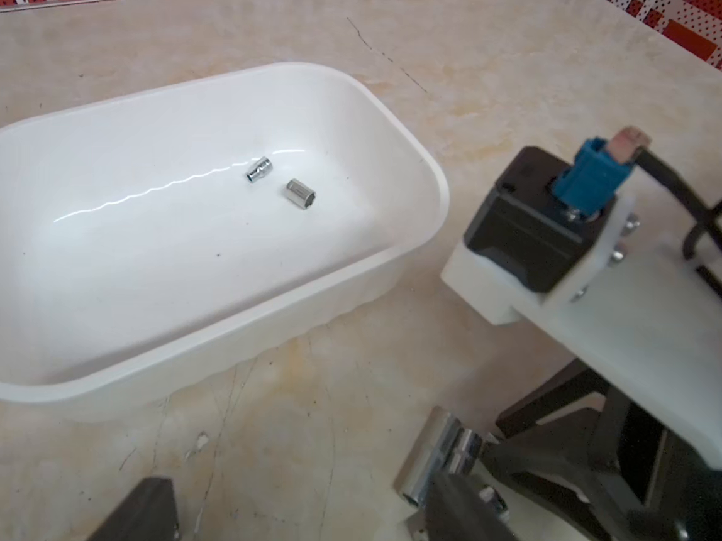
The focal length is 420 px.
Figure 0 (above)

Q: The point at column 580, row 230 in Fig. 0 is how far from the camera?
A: 129 millimetres
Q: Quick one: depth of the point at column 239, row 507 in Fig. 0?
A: 192 millimetres
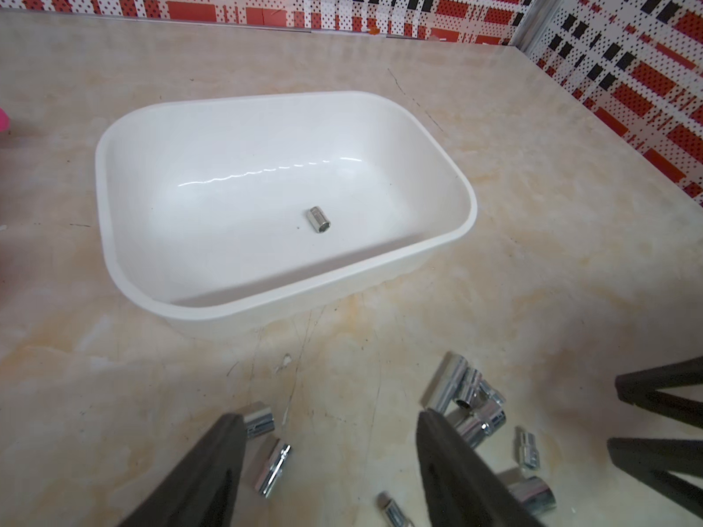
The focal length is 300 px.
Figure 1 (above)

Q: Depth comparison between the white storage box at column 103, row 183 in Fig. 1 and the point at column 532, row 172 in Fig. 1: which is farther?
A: the point at column 532, row 172 in Fig. 1
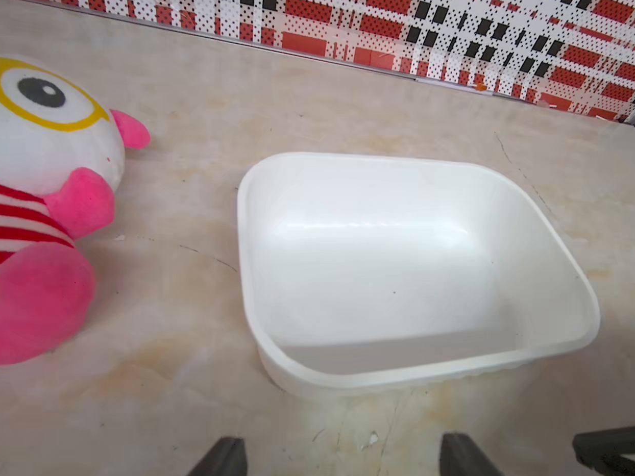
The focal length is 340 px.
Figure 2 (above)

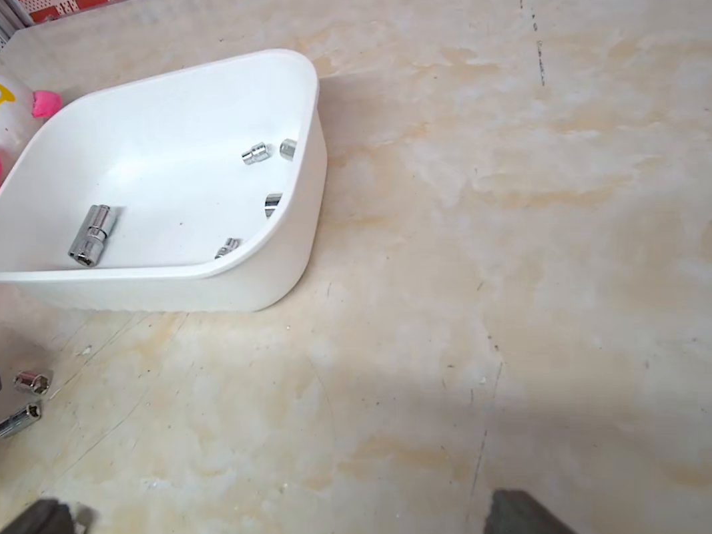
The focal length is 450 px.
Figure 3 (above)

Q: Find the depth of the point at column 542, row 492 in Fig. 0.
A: 201 millimetres
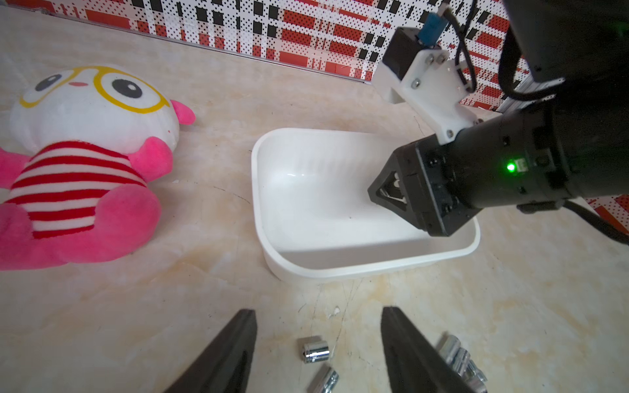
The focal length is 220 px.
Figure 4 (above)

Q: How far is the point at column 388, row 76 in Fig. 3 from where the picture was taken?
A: 361 millimetres
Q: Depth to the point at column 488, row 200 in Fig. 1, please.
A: 349 millimetres
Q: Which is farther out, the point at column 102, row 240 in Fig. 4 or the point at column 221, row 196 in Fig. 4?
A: the point at column 221, row 196 in Fig. 4
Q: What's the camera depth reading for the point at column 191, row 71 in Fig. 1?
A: 340 millimetres
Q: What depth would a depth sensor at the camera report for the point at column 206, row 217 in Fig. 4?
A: 237 millimetres
